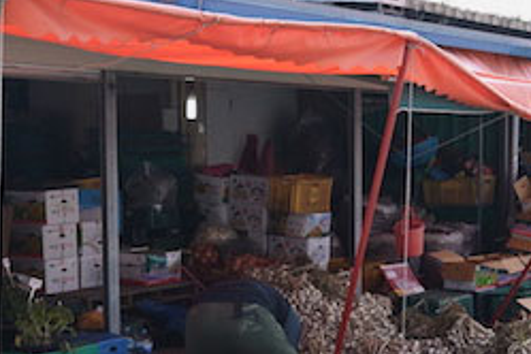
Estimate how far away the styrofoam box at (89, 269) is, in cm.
916.4
